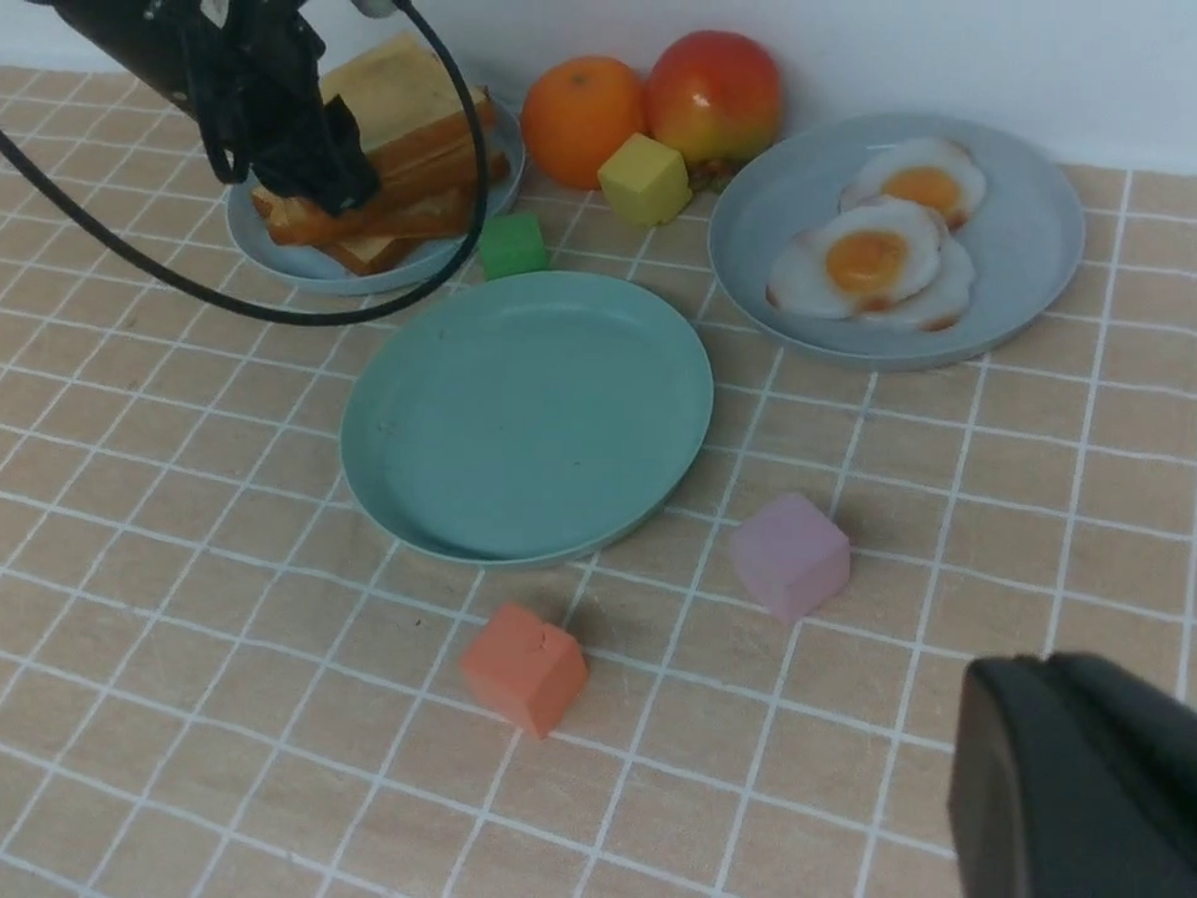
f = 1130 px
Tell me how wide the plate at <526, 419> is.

approx. 18.3 centimeters

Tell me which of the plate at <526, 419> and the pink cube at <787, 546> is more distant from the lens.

the plate

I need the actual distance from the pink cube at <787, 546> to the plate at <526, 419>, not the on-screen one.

approx. 16.6 centimeters

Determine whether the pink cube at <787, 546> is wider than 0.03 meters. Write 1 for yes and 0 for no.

1

